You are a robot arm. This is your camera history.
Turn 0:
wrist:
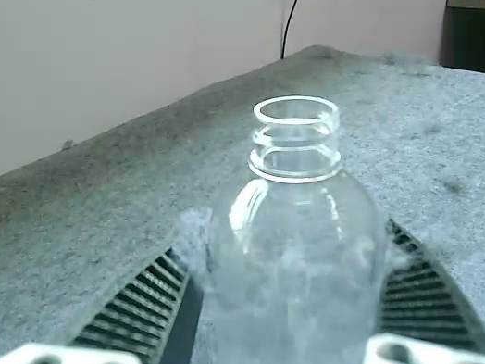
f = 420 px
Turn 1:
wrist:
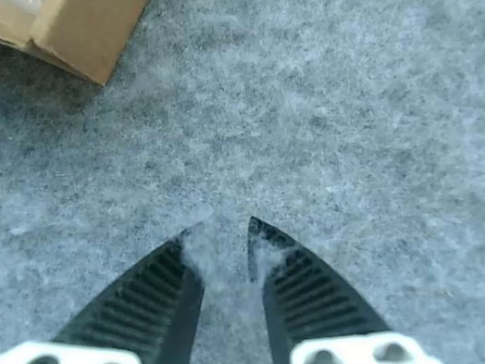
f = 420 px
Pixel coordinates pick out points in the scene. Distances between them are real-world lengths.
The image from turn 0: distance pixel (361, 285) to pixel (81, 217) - 0.315 m.
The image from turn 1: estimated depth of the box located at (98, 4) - 0.119 m.
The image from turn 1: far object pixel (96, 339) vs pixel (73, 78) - Pixel (73, 78).
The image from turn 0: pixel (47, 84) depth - 0.440 m.
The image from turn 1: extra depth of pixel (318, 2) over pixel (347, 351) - 0.057 m.
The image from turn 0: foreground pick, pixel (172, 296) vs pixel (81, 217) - Pixel (172, 296).
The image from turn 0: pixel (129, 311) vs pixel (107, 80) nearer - Pixel (129, 311).
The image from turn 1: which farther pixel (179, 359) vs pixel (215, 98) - Pixel (215, 98).
